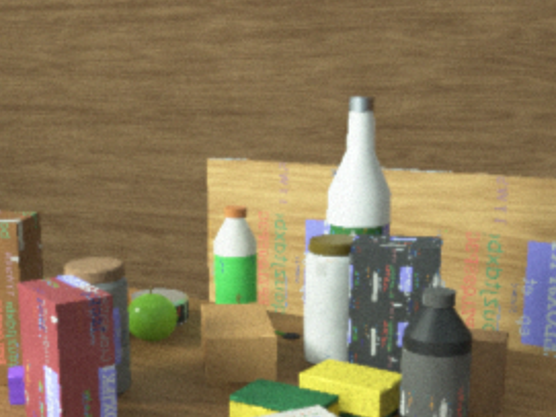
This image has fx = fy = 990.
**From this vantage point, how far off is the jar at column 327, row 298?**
114.1 cm

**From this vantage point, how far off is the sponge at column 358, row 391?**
100.0 cm

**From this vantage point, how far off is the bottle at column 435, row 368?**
95.6 cm

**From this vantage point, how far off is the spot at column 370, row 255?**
106.6 cm

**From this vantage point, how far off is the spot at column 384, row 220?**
123.2 cm

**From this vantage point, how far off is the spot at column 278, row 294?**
172.3 cm

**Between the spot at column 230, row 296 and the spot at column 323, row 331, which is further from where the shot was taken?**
The spot at column 230, row 296

